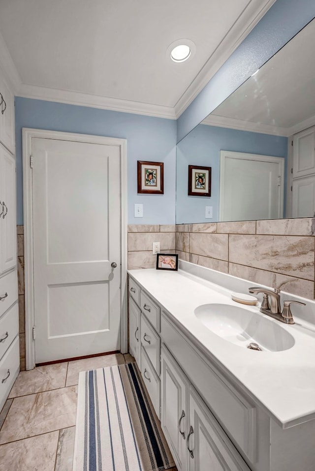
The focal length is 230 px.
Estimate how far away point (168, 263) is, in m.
2.17
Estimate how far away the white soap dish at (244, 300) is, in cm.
122.9
